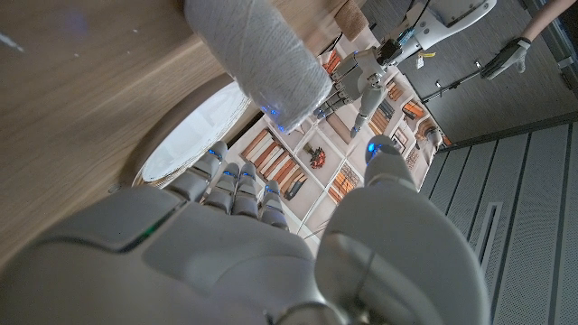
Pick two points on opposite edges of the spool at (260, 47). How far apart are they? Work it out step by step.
Physical size: about 4.7 cm
Endpoints: (228, 73), (288, 25)
Size in pixels = sqrt((288 - 228)^2 + (73 - 25)^2) = 77 px
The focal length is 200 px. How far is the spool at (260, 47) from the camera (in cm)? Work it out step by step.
Depth = focal length * physical size / size in pixels = 200 * 4.7 / 77 = 12.2 cm
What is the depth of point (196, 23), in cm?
12.4
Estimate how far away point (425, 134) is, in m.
1.168
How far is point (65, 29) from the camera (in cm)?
8.7
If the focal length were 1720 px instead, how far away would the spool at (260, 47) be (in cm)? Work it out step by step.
Depth = focal length * physical size / size in pixels = 1720 * 4.7 / 77 = 105.0 cm
